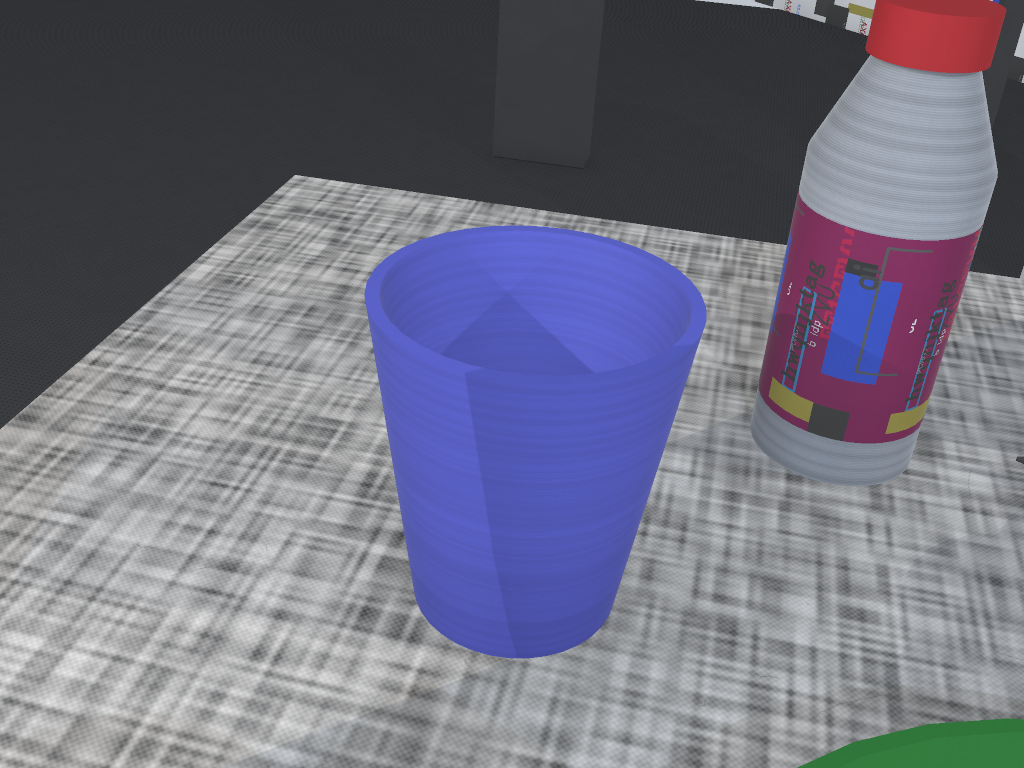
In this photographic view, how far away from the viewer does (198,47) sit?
10.837 feet

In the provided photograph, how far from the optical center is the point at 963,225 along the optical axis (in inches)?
10.65

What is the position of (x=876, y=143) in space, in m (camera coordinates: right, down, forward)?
(0.089, -0.059, 0.265)

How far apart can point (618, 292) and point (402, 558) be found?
0.284ft

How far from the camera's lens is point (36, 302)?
1887 mm

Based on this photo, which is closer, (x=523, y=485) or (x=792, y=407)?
(x=523, y=485)

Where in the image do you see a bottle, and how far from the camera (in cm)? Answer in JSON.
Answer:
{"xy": [881, 246], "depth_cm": 27.2}

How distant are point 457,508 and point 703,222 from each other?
2.212 metres

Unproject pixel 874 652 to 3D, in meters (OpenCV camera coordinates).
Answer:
(0.085, 0.063, 0.254)

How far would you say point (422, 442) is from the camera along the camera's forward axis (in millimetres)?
215

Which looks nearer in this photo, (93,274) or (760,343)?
(760,343)

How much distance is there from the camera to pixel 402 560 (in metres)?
0.272

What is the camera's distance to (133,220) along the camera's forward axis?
2.201m

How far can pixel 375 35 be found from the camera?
353.9 centimetres

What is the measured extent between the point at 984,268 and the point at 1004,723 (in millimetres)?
2249

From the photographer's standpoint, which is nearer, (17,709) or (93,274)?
(17,709)

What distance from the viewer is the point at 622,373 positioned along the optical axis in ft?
0.654
